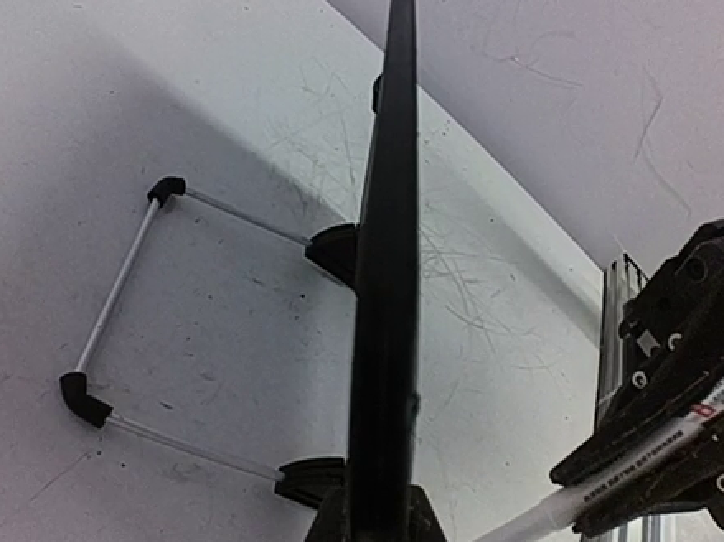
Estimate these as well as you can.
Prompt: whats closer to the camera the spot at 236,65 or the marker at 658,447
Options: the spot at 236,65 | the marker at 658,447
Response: the marker at 658,447

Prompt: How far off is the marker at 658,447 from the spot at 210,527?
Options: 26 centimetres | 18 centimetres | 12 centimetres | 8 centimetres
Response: 18 centimetres

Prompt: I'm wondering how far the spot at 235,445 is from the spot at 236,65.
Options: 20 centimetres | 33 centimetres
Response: 33 centimetres

